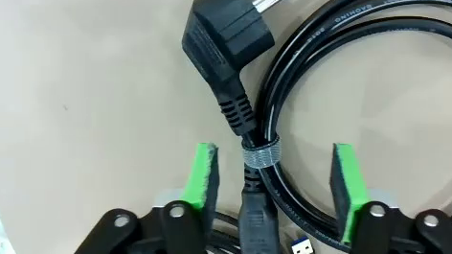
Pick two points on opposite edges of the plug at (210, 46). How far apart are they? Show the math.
True size ≈ 3.2 cm
Edges: (182, 39), (254, 58)
Size in the image = √((254 - 182)² + (58 - 39)²) = 74 px
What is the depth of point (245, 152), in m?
0.163
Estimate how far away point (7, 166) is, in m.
0.239
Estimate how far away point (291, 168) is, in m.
0.185
